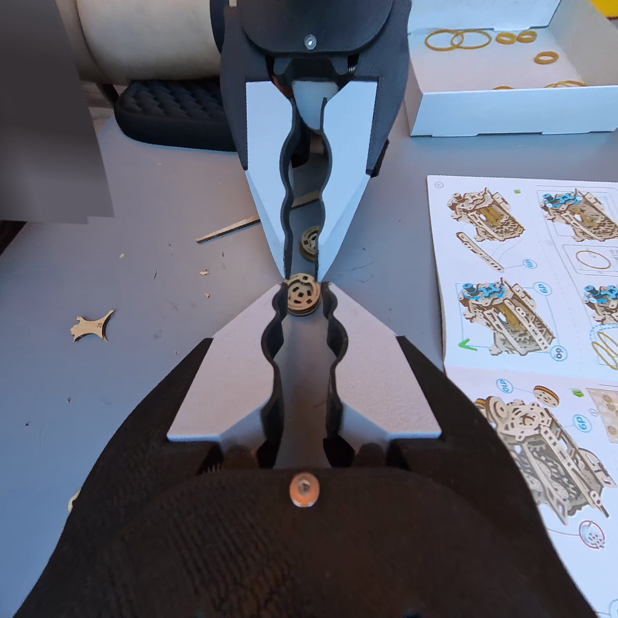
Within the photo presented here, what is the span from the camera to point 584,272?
0.541ft

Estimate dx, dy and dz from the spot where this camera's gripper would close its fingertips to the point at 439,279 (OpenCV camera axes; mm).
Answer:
(87, -6, 18)

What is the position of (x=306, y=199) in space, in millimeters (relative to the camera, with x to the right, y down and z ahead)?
(-2, -87, 205)

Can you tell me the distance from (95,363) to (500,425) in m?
0.235

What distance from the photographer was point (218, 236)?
0.199 meters

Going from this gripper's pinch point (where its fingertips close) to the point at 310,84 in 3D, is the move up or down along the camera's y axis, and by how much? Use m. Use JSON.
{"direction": "up", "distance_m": 0.115}

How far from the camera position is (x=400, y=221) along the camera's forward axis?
0.195 m

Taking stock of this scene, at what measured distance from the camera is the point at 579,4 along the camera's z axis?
253 mm

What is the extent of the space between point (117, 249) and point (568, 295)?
0.311 m

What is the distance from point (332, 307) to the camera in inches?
4.69

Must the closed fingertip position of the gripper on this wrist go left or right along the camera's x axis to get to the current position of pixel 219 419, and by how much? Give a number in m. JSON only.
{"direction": "left", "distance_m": 0.022}

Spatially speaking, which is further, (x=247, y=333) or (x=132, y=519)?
(x=247, y=333)

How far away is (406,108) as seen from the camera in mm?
250

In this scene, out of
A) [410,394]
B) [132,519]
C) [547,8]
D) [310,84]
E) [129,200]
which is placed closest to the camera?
[132,519]

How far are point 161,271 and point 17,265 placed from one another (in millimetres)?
115

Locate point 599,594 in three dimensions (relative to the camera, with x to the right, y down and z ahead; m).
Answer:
(0.120, 0.118, 0.107)

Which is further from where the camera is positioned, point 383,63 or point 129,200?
point 129,200

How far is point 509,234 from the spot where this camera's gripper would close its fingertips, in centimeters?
15.2

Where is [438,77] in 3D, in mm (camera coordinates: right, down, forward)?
(132, -236, 265)

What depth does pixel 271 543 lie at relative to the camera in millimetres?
43

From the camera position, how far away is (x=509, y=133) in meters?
0.226

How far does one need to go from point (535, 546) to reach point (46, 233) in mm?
318

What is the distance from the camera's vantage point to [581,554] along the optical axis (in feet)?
0.368

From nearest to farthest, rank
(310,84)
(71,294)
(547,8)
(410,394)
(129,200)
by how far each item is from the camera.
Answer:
(410,394) < (310,84) < (71,294) < (129,200) < (547,8)

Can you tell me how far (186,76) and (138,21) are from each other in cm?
4.7

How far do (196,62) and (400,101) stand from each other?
0.230m
